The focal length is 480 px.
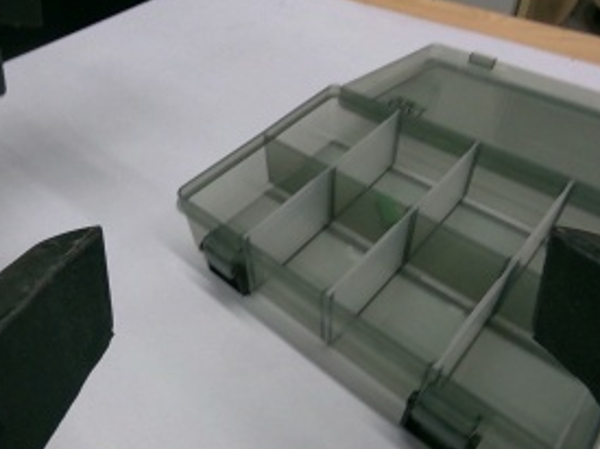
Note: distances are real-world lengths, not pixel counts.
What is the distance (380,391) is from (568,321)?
13.1 centimetres

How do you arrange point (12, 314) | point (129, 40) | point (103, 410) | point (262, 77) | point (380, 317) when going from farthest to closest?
point (129, 40) > point (262, 77) > point (380, 317) > point (103, 410) > point (12, 314)

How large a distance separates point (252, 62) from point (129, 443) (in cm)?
31.6

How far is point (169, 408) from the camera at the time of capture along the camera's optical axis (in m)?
0.202

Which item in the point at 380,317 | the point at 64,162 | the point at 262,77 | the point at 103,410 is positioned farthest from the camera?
the point at 262,77

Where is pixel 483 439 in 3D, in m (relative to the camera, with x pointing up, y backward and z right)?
(-0.072, -0.162, 0.061)

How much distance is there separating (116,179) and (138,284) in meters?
0.093

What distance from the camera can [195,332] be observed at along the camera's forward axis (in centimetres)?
22.7

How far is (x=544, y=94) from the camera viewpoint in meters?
0.341

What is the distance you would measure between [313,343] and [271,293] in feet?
0.099

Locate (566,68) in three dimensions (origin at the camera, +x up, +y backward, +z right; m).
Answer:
(0.121, -0.374, 0.206)

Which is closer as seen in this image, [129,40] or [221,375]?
[221,375]

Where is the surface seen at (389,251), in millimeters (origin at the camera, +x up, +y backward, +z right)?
(-12, -221, 41)

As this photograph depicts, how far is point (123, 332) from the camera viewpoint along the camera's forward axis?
0.229 meters

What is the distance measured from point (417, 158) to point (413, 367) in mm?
149

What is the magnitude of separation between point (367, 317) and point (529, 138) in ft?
0.575

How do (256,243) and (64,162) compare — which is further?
(64,162)

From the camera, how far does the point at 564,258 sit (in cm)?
8.5

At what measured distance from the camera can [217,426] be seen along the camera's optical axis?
19.7 cm

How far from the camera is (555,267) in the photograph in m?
0.088

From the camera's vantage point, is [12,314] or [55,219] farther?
[55,219]

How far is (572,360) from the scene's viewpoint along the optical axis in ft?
0.280

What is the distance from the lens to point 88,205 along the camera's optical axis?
0.292m
